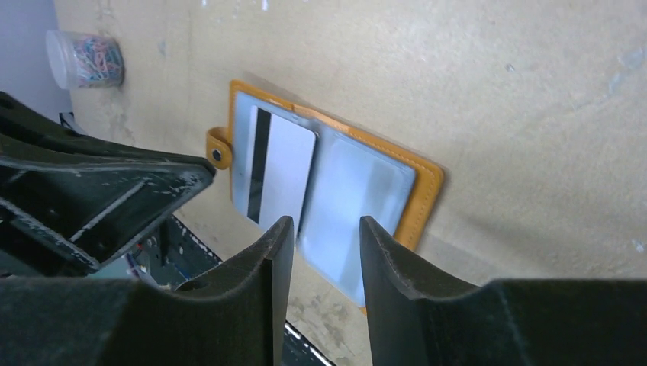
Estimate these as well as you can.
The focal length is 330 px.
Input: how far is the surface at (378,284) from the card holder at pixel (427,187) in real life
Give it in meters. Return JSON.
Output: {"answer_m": 0.079}
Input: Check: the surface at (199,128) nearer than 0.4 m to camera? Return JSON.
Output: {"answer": true}
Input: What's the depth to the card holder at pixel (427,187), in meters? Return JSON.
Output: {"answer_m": 0.159}
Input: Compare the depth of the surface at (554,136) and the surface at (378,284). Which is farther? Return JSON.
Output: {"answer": "surface at (554,136)"}
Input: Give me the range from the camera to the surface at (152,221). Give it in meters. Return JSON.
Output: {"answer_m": 0.193}
